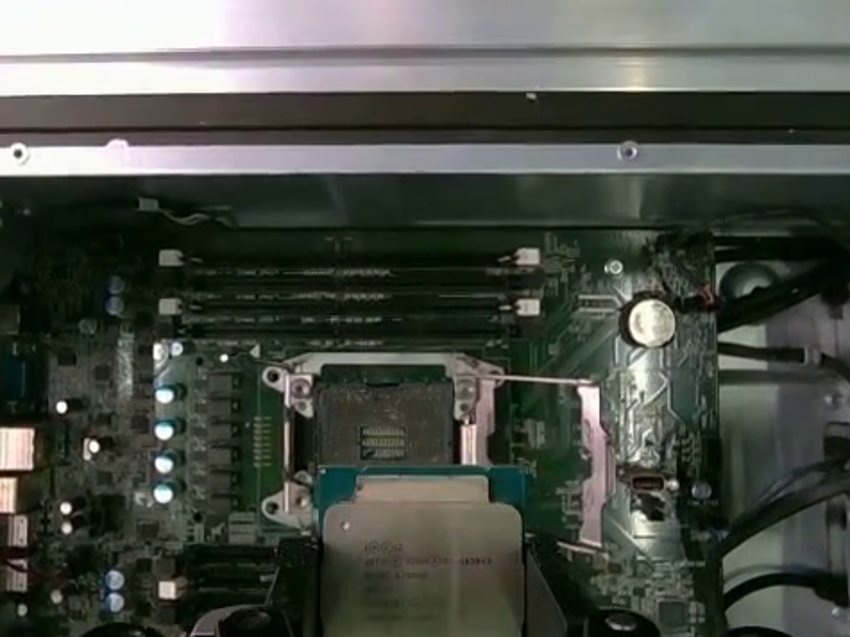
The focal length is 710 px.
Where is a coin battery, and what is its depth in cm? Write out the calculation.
Position in the image: (646, 319)
Opposite edges: (618, 320), (675, 320)
Span in pixels = 675 − 618 = 57 px
Actual span ≈ 2.4 cm
Depth = focal length × actual span / span in pixels = 710 × 2.4 / 57 = 29.9 cm
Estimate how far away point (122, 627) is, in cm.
10.6
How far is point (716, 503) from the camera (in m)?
0.297
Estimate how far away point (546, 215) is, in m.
0.287
